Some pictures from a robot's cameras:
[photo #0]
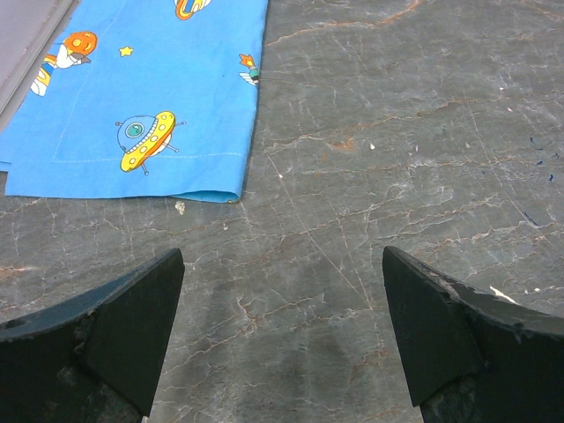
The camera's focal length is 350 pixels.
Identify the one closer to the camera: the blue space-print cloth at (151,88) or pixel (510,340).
Pixel (510,340).
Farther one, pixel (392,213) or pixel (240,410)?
Pixel (392,213).
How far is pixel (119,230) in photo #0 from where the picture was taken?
219 millimeters.
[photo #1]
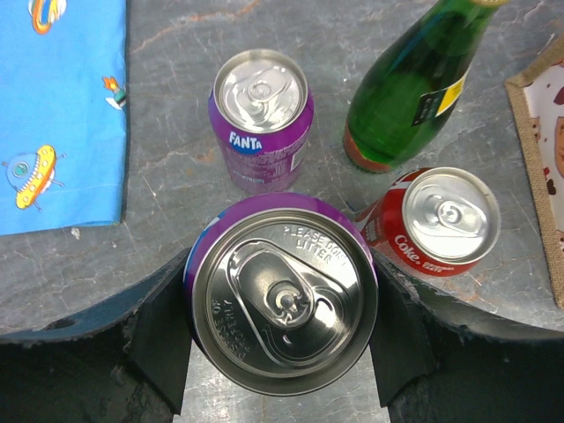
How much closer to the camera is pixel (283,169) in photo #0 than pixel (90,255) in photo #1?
37 millimeters.
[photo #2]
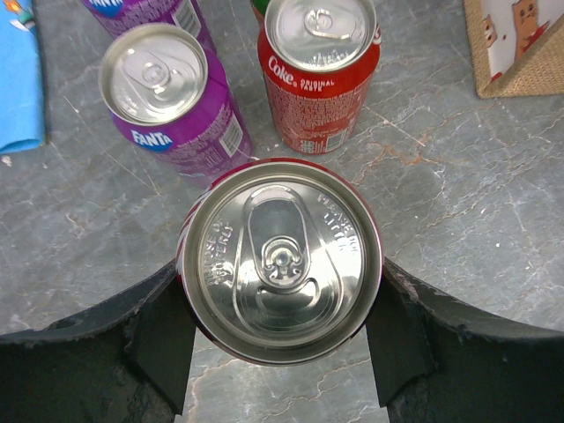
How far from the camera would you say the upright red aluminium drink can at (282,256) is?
93 millimeters.
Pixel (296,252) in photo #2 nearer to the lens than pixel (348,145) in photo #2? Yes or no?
Yes.
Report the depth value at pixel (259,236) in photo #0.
218 millimeters.
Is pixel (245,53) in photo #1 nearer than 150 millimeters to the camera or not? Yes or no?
No.
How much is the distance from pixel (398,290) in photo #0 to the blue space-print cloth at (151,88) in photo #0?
240 millimeters.
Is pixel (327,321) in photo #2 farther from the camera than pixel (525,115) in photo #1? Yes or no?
No.
